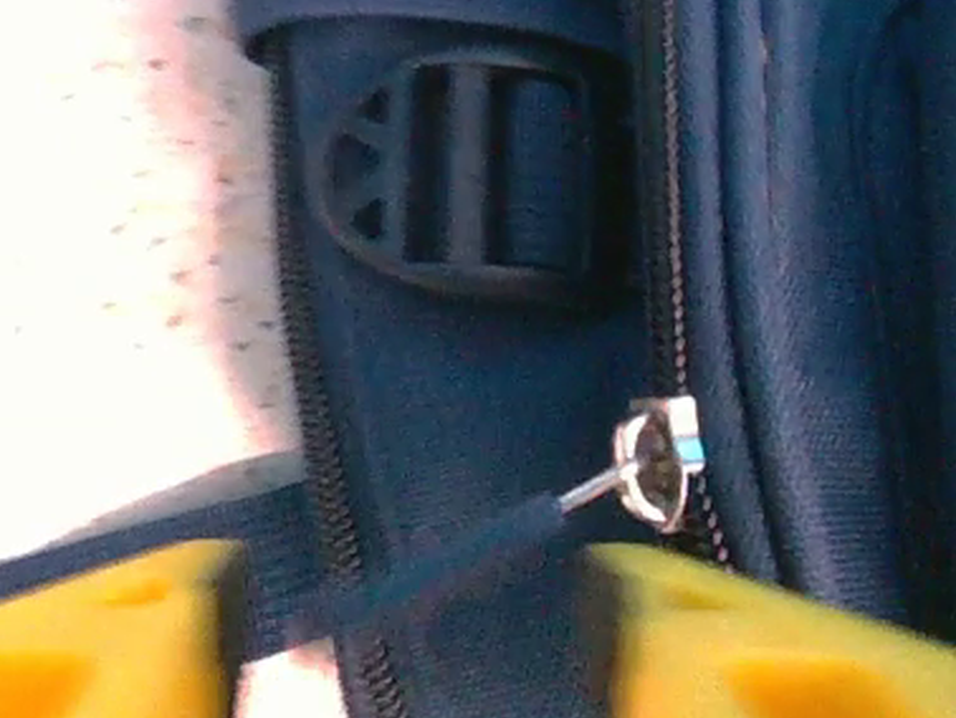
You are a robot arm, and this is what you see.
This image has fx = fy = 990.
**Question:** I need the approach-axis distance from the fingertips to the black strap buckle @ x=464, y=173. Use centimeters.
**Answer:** 5.4

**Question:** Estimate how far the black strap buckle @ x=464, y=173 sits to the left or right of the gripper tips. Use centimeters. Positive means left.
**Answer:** -0.6

